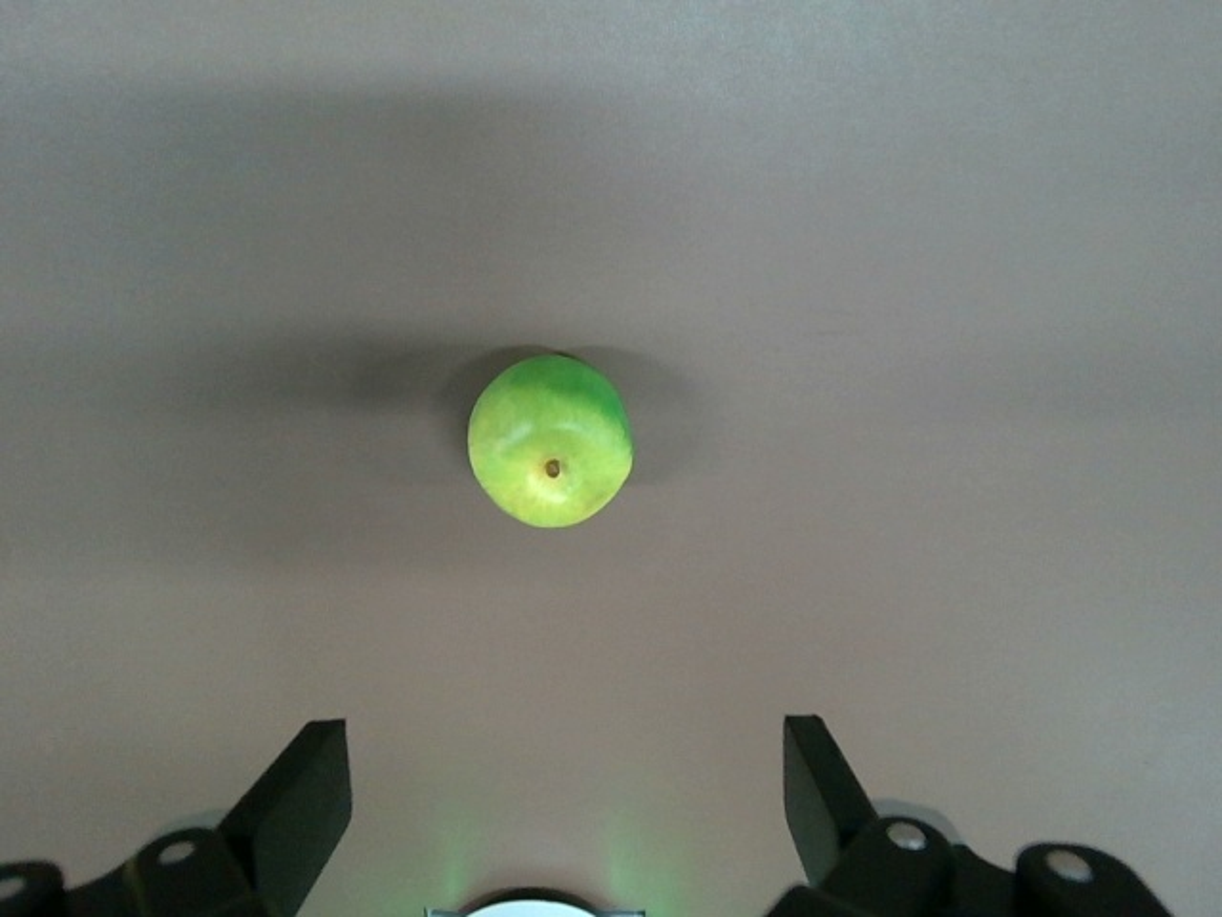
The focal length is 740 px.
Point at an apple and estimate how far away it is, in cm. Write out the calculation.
Position in the image: (548, 438)
Edge pixels: (492, 382), (609, 500)
Size in pixels = sqrt((609 - 492)**2 + (500 - 382)**2) = 166 px
Physical size ~ 7.9 cm
Depth = focal length * physical size / size in pixels = 740 * 7.9 / 166 = 35.2 cm
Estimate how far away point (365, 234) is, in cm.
35.4
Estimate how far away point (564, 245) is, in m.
0.36
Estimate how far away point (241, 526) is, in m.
0.43
